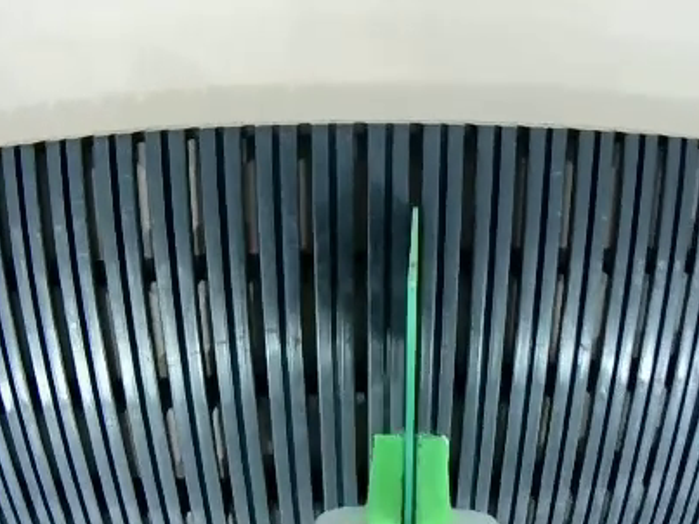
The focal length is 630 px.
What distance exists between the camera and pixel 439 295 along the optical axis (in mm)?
192

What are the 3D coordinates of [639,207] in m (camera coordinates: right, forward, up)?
(0.093, 0.184, 0.019)

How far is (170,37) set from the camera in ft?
0.60

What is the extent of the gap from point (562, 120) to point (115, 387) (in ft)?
0.57

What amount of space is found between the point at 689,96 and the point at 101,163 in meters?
0.20

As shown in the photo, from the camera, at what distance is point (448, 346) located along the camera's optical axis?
0.639 feet

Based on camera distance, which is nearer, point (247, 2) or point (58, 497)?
point (247, 2)

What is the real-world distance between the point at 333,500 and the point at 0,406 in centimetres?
12.5

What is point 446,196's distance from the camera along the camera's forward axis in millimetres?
180

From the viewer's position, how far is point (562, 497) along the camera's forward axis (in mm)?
212

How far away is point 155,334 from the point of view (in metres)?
0.19

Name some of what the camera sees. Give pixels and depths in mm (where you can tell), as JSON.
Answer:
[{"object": "green BCB", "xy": [411, 340]}, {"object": "long black slotted rack", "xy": [189, 356], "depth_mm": 191}]

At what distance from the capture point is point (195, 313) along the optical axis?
18.7cm

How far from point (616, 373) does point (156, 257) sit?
158mm

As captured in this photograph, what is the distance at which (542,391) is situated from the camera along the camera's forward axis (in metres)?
0.20

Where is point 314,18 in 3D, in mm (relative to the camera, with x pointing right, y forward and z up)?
(-12, 184, 76)

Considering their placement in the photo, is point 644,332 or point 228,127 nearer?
point 228,127
